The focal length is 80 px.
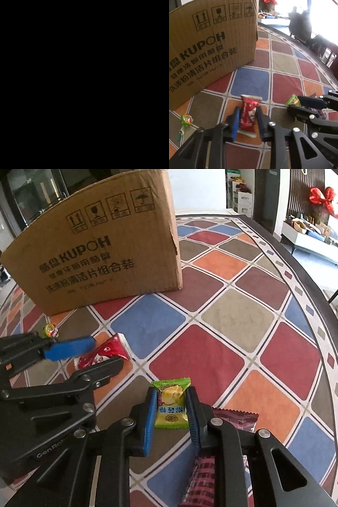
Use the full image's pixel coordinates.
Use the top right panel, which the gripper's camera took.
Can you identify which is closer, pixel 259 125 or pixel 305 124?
pixel 259 125

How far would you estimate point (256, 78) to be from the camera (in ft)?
0.523

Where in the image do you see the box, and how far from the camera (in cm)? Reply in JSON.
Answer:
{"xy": [200, 51], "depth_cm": 8.2}

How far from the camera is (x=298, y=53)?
0.719 ft

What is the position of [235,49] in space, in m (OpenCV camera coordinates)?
(-0.029, -0.057, 0.122)

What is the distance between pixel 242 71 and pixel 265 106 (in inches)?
3.39

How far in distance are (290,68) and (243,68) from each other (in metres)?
0.112

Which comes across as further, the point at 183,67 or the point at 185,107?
the point at 185,107

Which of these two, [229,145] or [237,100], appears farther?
[237,100]

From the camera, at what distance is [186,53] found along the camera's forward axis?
6.8 cm

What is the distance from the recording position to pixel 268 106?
5.19 inches

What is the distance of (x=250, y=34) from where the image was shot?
11.5 centimetres

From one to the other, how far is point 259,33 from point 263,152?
1.162 ft

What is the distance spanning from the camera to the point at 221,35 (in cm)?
8.6

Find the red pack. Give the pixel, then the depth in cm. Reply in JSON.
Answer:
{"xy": [248, 114], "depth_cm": 10.5}

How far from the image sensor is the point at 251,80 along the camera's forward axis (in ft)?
0.515

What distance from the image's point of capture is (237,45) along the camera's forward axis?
11.7cm

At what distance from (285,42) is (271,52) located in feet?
0.339

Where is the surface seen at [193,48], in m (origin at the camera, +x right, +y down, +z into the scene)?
(-0.072, -0.045, 0.071)
